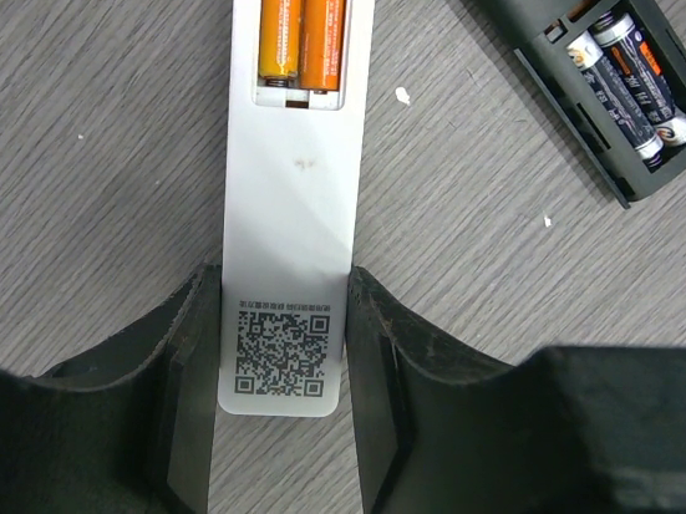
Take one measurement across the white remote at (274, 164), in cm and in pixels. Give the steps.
Physical size ~ 3.4 cm
Edge pixels: (226, 162), (358, 168)
Size in the image = sqrt((358 - 226)**2 + (168 - 162)**2) = 132 px
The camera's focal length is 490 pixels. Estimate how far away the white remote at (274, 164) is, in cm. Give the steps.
Distance = focal length * physical size / size in the image = 490 * 3.4 / 132 = 12.6 cm
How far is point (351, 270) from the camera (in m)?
0.14
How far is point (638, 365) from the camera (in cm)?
3.4
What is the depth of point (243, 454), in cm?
16.4
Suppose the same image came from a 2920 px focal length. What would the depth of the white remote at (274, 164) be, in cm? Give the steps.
Distance = focal length * physical size / size in the image = 2920 * 3.4 / 132 = 75.2 cm
